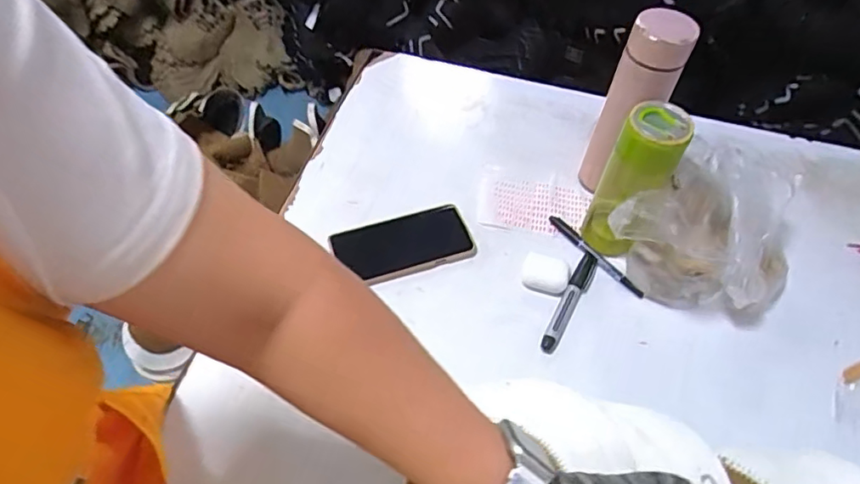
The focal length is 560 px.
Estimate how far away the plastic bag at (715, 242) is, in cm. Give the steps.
Edge pixels: (609, 225), (787, 225)
True size across the view ≈ 19.7 cm
Size in the image = 787 - 609 = 178 px
Depth = focal length * true size / size in the image = 560 * 19.7 / 178 = 62.0 cm
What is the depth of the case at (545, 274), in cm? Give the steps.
Edge pixels: (522, 267), (568, 280)
True size across the view ≈ 5.6 cm
Size in the image = sqrt((568 - 522)^2 + (280 - 267)^2) = 48 px
Depth = focal length * true size / size in the image = 560 * 5.6 / 48 = 65.3 cm
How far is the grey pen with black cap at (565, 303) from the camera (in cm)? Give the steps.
Edge pixels: (593, 256), (542, 351)
True size across the view ≈ 12.0 cm
Size in the image = sqrt((593 - 542)^2 + (351 - 256)^2) = 108 px
Depth = focal length * true size / size in the image = 560 * 12.0 / 108 = 62.2 cm
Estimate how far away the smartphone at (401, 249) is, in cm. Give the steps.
Edge pixels: (341, 262), (467, 228)
True size across the view ≈ 15.4 cm
Size in the image = sqrt((467 - 341)^2 + (262 - 228)^2) = 131 px
Depth = focal length * true size / size in the image = 560 * 15.4 / 131 = 65.8 cm
